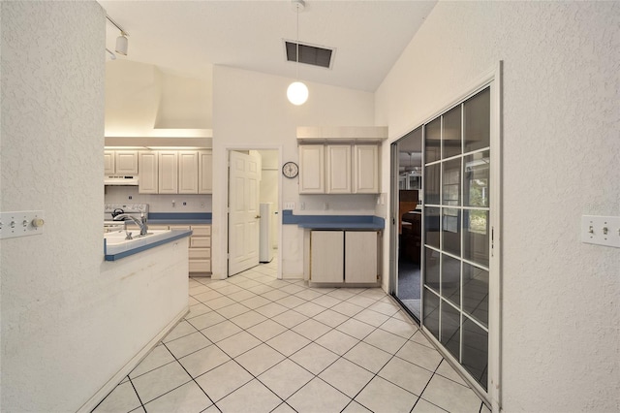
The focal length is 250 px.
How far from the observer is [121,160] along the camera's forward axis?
4.23m

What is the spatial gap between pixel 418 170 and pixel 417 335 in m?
4.19

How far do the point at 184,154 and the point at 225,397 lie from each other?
12.4 ft

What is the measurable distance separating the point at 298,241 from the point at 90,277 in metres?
2.74

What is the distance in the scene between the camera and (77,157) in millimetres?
1370

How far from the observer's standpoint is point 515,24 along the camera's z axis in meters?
1.26

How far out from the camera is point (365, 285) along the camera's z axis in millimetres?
3561

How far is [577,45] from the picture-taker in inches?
39.6

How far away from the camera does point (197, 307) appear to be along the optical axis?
9.28ft

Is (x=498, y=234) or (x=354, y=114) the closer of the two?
(x=498, y=234)

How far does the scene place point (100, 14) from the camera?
4.89 ft

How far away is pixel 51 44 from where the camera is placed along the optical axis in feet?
3.97

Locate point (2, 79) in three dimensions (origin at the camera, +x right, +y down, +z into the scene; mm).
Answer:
(-1263, -523, 1014)

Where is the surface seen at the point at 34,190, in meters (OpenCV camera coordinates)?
(-1.28, -0.07, 1.14)

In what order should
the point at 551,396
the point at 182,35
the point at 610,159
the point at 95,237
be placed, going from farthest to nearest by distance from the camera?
the point at 182,35, the point at 95,237, the point at 551,396, the point at 610,159

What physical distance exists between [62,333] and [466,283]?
241cm

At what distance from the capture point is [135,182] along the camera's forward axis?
425 centimetres

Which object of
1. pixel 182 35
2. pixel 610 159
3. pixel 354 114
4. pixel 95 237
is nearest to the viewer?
pixel 610 159

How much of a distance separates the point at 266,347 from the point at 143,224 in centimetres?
150

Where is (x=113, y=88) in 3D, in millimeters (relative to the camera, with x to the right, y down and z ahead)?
(-3398, -2039, 4277)

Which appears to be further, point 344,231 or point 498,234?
point 344,231

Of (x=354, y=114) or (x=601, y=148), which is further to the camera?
(x=354, y=114)

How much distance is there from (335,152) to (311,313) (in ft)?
7.26
